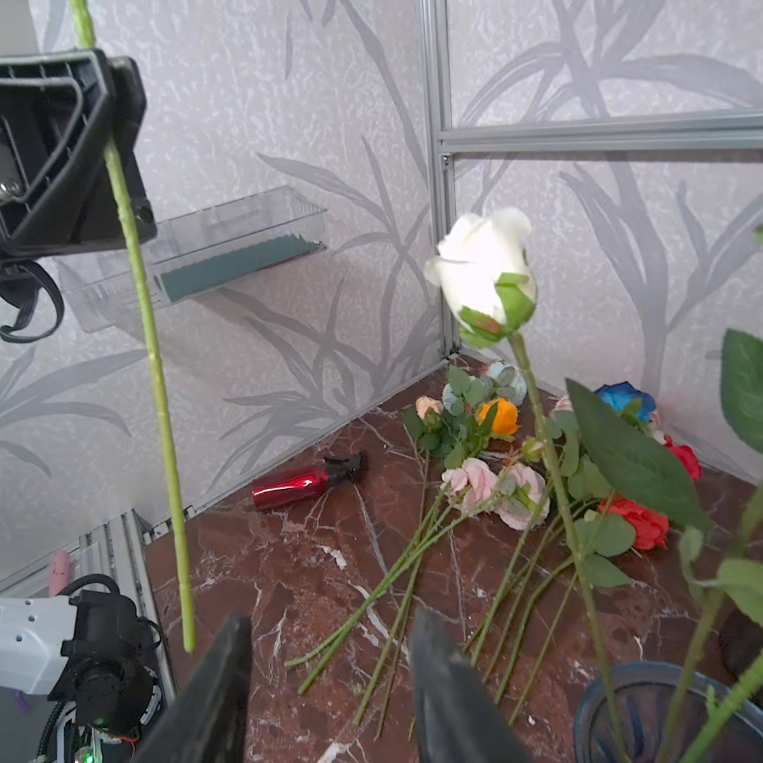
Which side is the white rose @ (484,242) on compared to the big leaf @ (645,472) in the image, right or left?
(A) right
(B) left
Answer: B
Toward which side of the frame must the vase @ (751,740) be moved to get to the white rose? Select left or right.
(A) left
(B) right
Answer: A
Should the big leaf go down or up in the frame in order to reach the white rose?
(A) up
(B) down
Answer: A
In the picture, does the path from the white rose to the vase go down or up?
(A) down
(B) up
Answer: A
